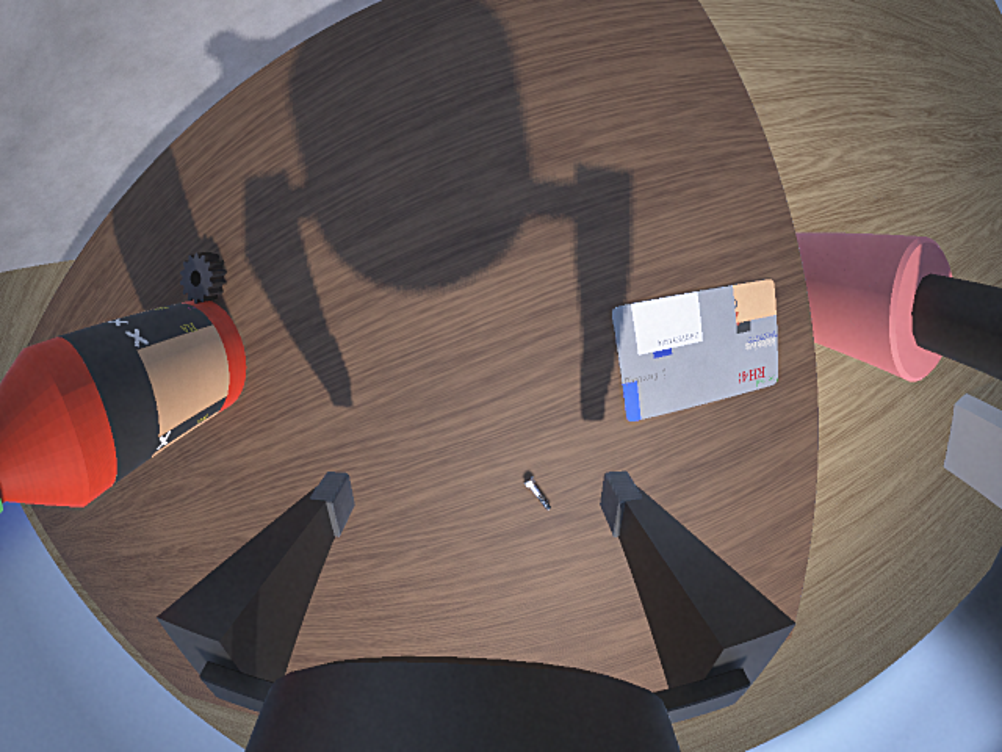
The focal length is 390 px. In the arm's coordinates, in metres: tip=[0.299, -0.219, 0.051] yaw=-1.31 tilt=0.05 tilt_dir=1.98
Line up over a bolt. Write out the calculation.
Bolt: at (536, 491)
Going straight down, the gripper lands at: (481, 451)
Gap right in the picture ≈ 0.027 m
Gap up in the picture ≈ -0.020 m
Picture right, in the arm's axes = (cos(yaw), sin(yaw)) = (cos(-1.31), sin(-1.31)) = (0.258, -0.966)
Picture up, in the arm's axes = (-sin(yaw), cos(yaw)) = (0.966, 0.258)
Move = gap right × picture right + gap up × picture up = 0.027 × (0.258, -0.966) + (-0.020) × (0.966, 0.258) = (-0.012, -0.031) m
Goal = tip + move = (0.299, -0.219) + (-0.012, -0.031) = (0.287, -0.250) m
Length of the move = √((-0.012)² + (-0.031)²) = 0.033 m
Lined up already (within 0.02 m)? 0.033 ≥ 0.02, so no
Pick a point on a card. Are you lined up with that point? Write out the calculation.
Card: at (695, 347)
Going straight down, the gripper lands at: (481, 451)
Gap right in the picture ≈ 0.098 m
Gap up in the picture ≈ 0.053 m
Picture right, in the arm's axes = (cos(yaw), sin(yaw)) = (cos(-1.31), sin(-1.31)) = (0.258, -0.966)
Picture up, in the arm's axes = (-sin(yaw), cos(yaw)) = (0.966, 0.258)
Move = gap right × picture right + gap up × picture up = 0.098 × (0.258, -0.966) + 0.053 × (0.966, 0.258) = (0.076, -0.081) m
Goal = tip + move = (0.299, -0.219) + (0.076, -0.081) = (0.375, -0.300) m
Length of the move = √(0.076² + (-0.081)²) = 0.111 m
Lined up (within 0.02 m)? 0.111 ≥ 0.02, so no
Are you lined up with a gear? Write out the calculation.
Gear: at (209, 276)
Going straight down, the gripper lands at: (481, 451)
Gap right in the picture ≈ -0.131 m
Gap up in the picture ≈ 0.089 m
Picture right, in the arm's axes = (cos(yaw), sin(yaw)) = (cos(-1.31), sin(-1.31)) = (0.258, -0.966)
Picture up, in the arm's axes = (-sin(yaw), cos(yaw)) = (0.966, 0.258)
Move = gap right × picture right + gap up × picture up = -0.131 × (0.258, -0.966) + 0.089 × (0.966, 0.258) = (0.052, 0.150) m
Goal = tip + move = (0.299, -0.219) + (0.052, 0.150) = (0.351, -0.069) m
Length of the move = √(0.052² + 0.150²) = 0.159 m
Lined up (within 0.02 m)? 0.159 ≥ 0.02, so no
